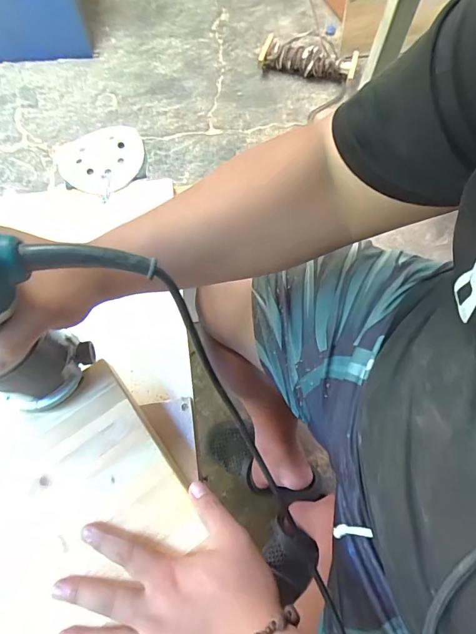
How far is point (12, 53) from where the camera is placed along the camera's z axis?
136.6 centimetres

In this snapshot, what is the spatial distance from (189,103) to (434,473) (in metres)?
1.410

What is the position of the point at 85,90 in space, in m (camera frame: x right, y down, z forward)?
(-0.538, -0.798, 1.333)

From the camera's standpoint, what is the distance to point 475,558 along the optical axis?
0.612ft

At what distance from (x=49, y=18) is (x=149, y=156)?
581 millimetres

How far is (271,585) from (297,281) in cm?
29.2

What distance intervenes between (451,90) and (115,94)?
1.418 metres

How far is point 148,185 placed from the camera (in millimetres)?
544

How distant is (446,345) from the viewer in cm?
23.3

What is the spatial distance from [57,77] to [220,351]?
133.5 centimetres

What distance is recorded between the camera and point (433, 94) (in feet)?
0.679

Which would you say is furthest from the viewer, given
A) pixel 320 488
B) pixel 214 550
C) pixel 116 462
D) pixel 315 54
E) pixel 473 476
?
pixel 315 54

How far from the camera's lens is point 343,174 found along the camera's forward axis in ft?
0.960

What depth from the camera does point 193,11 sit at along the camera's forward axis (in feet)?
4.878

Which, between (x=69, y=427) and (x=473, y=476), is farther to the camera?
(x=69, y=427)

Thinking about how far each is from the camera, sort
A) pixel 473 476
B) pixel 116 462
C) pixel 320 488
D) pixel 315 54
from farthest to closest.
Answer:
pixel 315 54
pixel 320 488
pixel 116 462
pixel 473 476

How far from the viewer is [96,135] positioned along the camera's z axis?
0.557 meters

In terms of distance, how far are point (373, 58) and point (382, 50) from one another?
0.109ft

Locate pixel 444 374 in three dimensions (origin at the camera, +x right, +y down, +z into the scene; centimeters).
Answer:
(12.2, 3.4, 22.3)

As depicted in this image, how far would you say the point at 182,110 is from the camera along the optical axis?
1308 mm

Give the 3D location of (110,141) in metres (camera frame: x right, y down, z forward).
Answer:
(-0.185, -0.255, 0.549)

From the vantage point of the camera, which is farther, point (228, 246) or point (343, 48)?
point (343, 48)

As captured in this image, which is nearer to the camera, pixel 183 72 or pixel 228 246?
pixel 228 246
